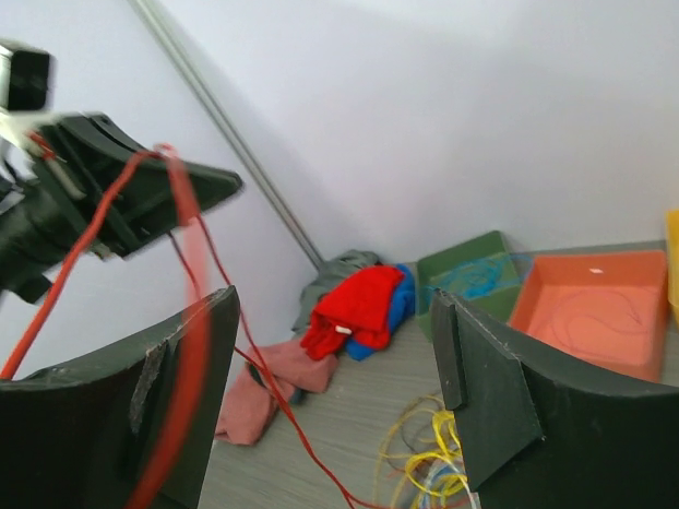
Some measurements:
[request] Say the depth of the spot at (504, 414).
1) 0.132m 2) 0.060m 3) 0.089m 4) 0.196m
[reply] 3
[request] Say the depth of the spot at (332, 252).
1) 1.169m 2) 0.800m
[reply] 1
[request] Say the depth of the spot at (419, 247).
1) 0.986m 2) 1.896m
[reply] 1
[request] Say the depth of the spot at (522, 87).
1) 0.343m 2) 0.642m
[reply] 2
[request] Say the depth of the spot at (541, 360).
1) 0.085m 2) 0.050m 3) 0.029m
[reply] 1
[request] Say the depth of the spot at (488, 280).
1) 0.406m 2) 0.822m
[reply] 2
